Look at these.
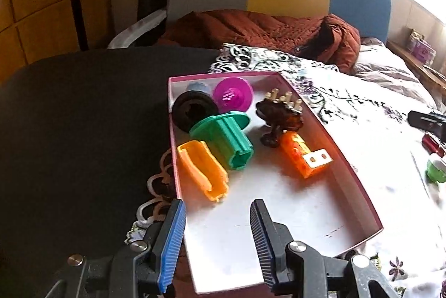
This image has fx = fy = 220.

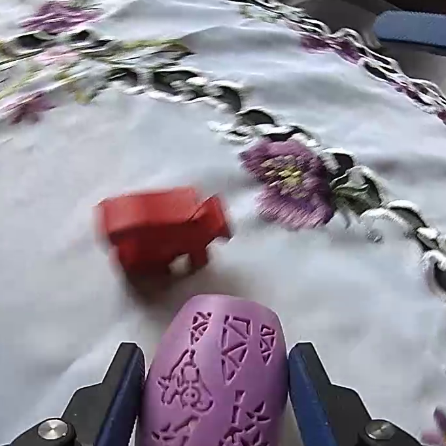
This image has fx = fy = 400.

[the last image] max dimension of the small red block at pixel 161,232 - 44 mm
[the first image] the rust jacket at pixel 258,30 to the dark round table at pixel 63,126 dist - 690 mm
